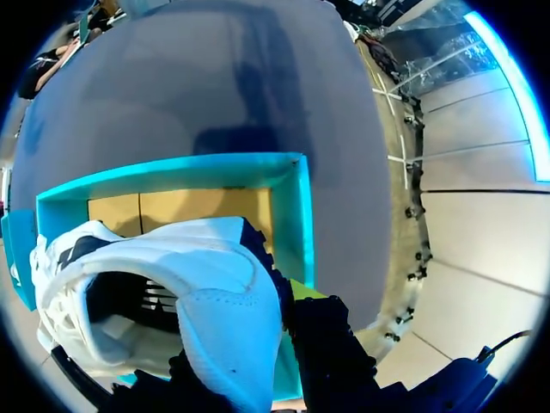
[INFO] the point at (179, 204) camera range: 24.3 centimetres
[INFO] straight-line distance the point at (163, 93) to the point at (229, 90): 12.5 centimetres
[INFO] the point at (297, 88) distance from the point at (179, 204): 27.7 centimetres
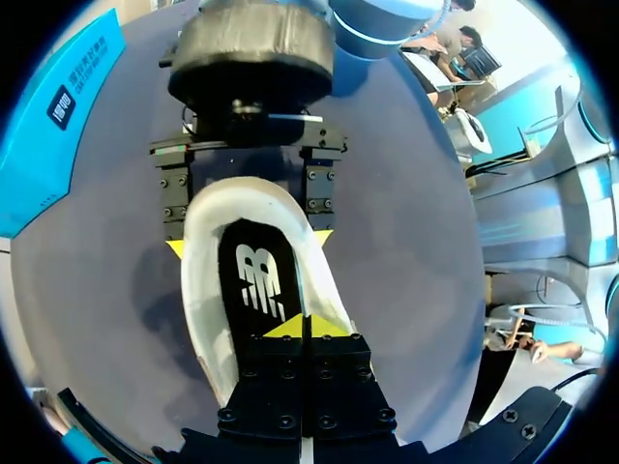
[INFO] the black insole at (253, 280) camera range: 13.9 centimetres
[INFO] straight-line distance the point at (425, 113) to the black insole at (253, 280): 40.3 centimetres
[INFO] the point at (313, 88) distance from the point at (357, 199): 16.5 centimetres
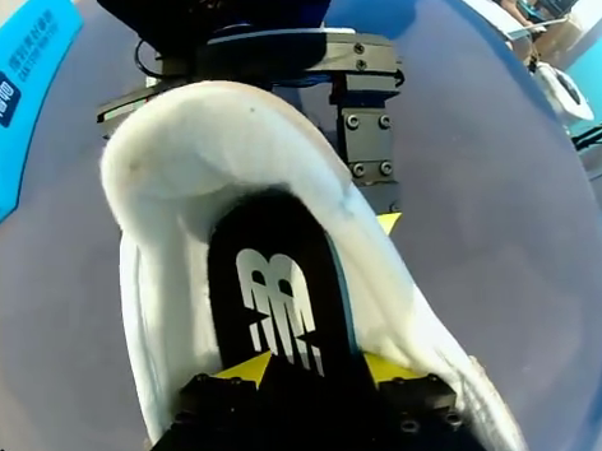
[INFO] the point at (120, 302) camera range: 14.1 centimetres
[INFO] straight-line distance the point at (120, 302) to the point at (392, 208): 16.7 centimetres
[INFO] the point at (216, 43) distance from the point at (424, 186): 15.1 centimetres
